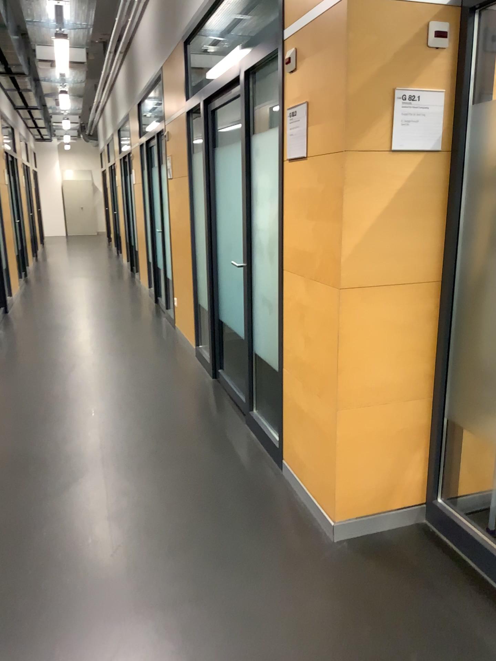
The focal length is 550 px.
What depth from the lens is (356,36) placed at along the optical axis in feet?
6.21

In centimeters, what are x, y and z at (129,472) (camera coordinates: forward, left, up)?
(290, 62, -79)

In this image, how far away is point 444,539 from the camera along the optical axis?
2268 millimetres

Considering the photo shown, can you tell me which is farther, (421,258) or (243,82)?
(243,82)

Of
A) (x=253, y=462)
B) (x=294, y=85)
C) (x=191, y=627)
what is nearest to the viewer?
(x=191, y=627)

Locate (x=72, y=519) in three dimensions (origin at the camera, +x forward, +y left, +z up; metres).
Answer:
(2.49, 0.79, -0.89)

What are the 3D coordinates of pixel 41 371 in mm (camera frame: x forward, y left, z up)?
(4531, 1702, -402)

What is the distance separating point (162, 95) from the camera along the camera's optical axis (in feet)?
16.1

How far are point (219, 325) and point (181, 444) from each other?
1.17 meters

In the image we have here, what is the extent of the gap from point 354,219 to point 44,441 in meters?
2.29

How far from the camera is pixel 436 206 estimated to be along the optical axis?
6.91ft

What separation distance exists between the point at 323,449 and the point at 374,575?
51 cm

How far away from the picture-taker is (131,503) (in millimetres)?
2611

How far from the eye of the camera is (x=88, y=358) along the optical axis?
15.9 ft

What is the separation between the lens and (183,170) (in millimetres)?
4699

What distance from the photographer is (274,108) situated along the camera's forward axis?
286 centimetres

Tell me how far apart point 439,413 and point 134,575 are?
4.57 ft

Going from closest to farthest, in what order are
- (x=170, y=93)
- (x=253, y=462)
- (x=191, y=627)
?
(x=191, y=627) < (x=253, y=462) < (x=170, y=93)

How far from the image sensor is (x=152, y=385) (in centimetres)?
420

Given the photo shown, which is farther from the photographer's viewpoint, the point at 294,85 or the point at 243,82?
the point at 243,82

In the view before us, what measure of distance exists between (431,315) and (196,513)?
1376 mm

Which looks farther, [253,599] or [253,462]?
[253,462]

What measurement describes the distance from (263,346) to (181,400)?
103 cm
